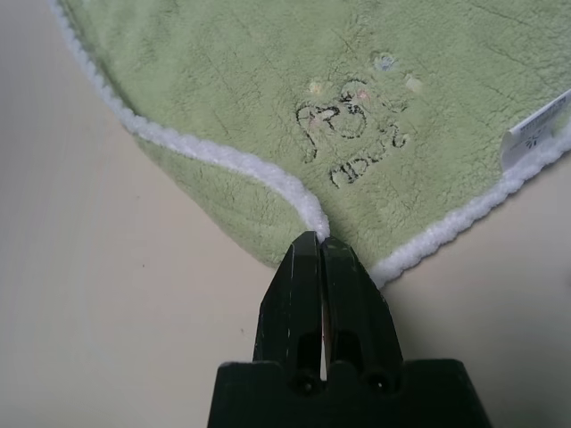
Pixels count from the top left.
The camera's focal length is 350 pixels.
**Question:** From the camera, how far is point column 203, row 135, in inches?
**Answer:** about 6.2 inches

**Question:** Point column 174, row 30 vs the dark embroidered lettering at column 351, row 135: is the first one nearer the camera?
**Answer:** no

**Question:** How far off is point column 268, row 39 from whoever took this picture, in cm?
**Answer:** about 16.7 centimeters

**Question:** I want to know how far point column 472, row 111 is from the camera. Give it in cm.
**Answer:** about 14.3 centimeters

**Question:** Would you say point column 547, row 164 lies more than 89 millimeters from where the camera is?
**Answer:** yes

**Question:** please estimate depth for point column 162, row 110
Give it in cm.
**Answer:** about 16.8 centimeters

